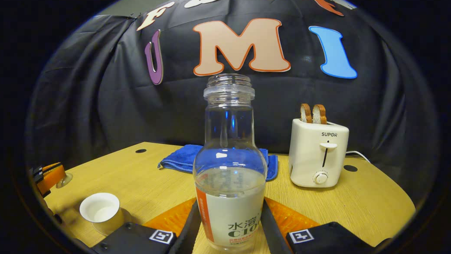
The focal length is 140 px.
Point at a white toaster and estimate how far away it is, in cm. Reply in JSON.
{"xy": [318, 140], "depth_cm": 24.1}
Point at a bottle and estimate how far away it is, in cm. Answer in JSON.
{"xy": [229, 172], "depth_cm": 8.9}
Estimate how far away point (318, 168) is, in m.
0.250
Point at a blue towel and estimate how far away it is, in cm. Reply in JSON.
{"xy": [179, 160], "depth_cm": 41.9}
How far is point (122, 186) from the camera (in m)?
0.261
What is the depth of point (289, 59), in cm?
38.2
